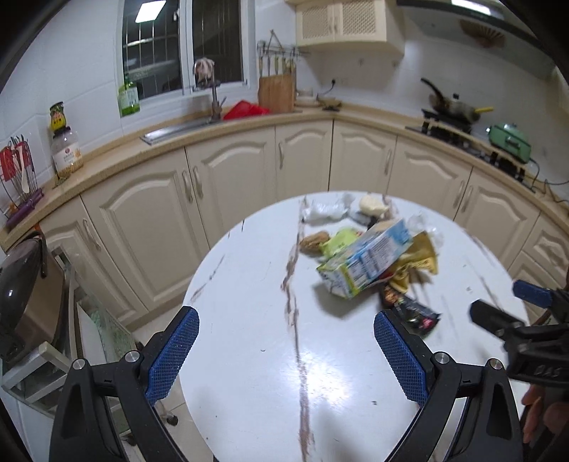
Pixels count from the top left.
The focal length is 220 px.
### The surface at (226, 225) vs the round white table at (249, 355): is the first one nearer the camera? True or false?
False

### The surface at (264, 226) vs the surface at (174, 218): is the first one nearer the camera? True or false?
True

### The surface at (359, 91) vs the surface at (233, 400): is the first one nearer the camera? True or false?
False

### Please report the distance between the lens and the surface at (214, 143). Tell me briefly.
0.824 m, roughly.

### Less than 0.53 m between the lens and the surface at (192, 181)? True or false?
False

